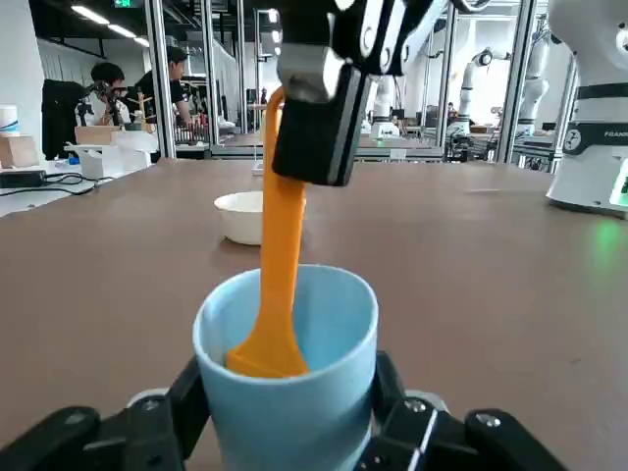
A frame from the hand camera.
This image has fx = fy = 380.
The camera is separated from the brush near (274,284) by 128 mm.
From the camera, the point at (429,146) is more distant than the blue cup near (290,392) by 2109 mm.
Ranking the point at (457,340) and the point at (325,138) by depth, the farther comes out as the point at (457,340).
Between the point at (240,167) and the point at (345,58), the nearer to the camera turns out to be the point at (345,58).
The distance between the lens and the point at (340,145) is 112 mm.
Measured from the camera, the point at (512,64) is 1258 mm away.
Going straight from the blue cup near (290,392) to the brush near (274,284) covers 37 mm.
